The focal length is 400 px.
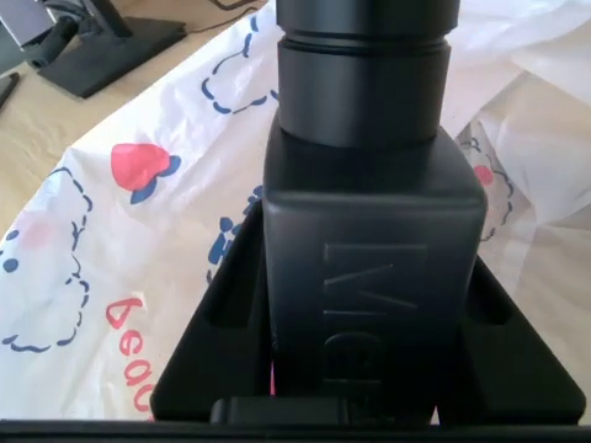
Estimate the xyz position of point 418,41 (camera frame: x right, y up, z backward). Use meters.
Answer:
(0.019, 0.029, -0.063)

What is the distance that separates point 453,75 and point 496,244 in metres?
0.080

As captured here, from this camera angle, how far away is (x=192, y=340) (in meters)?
0.077

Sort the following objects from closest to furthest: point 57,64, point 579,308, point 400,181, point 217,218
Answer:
point 400,181
point 579,308
point 217,218
point 57,64

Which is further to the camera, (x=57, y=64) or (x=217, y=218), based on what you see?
(x=57, y=64)

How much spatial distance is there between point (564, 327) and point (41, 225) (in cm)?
19.7

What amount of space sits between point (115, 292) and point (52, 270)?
2.5 cm

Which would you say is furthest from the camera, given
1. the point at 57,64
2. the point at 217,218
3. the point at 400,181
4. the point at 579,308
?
the point at 57,64

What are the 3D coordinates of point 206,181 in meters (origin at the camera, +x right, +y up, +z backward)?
(-0.039, 0.017, -0.181)

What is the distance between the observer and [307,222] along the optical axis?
6.2 centimetres

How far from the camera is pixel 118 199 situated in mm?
168

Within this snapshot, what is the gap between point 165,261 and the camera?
0.593 feet

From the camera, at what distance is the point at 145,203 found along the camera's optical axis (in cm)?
17.3

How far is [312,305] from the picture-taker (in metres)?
0.070

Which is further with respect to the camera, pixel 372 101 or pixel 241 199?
pixel 241 199

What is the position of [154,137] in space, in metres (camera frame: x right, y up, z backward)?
(-0.053, 0.032, -0.157)

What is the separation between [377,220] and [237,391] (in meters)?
0.036

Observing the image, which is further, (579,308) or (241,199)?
(241,199)

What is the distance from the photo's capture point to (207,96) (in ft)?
0.509

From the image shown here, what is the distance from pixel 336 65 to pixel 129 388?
0.151 metres

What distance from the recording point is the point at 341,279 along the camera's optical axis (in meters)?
0.067

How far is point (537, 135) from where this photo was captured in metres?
0.191

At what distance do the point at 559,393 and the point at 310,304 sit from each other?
0.044 metres
